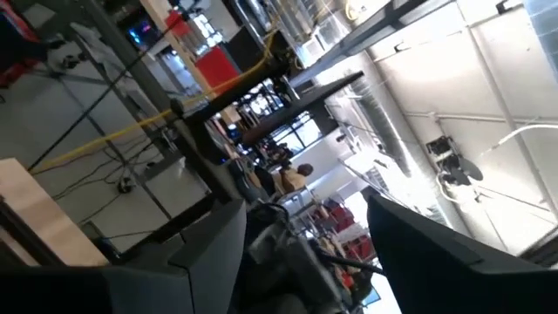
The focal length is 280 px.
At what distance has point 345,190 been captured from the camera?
4662mm

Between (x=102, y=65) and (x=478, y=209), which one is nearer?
(x=102, y=65)

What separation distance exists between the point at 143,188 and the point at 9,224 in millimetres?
1877

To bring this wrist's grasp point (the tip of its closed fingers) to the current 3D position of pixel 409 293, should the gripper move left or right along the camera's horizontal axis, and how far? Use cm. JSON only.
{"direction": "right", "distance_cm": 2.5}

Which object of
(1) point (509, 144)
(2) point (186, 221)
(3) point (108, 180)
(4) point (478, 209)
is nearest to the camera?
(2) point (186, 221)

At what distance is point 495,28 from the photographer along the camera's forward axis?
2.197 metres

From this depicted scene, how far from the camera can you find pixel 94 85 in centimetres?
253.2

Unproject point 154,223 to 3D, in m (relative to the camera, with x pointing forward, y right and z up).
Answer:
(2.109, -0.950, -0.480)

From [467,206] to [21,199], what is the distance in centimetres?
478.0

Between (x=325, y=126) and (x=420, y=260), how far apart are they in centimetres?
459.3

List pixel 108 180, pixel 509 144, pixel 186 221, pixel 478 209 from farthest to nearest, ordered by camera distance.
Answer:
pixel 478 209
pixel 509 144
pixel 108 180
pixel 186 221

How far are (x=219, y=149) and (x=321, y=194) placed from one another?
12.358 feet

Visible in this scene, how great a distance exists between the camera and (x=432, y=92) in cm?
342.7

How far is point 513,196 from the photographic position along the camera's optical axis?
316.3cm

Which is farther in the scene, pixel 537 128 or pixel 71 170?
pixel 537 128

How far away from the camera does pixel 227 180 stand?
3.271ft

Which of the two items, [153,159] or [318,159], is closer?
[153,159]

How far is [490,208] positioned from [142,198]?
408.7 cm

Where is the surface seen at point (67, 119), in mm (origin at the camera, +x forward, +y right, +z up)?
(1982, -1517, 289)

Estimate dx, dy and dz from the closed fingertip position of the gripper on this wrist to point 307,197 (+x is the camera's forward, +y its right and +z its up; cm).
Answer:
(446.2, 40.9, -59.1)

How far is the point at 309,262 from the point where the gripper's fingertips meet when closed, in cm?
14.1

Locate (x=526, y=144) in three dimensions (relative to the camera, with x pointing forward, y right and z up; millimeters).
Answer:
(2581, 2263, 142)

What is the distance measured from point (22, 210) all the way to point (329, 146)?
427.0cm

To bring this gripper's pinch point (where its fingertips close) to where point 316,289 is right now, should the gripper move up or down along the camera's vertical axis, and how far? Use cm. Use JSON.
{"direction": "down", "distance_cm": 8.6}

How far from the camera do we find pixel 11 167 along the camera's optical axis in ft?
1.852

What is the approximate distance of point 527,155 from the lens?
8.567 feet

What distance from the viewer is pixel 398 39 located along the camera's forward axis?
338.0cm
